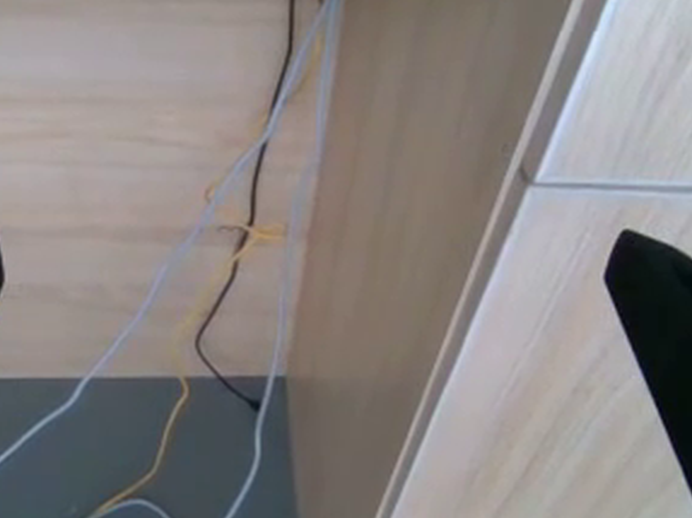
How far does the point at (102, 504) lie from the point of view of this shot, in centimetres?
Depth: 117.4 centimetres.
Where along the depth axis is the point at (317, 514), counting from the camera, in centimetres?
About 102.8 centimetres.
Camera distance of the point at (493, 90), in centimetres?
It's 46.3 centimetres away.
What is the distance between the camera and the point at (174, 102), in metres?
It's roughly 0.983 metres from the lens.
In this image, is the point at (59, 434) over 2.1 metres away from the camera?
Nope.
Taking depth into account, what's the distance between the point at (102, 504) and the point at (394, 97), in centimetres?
My estimate is 80.2 centimetres.
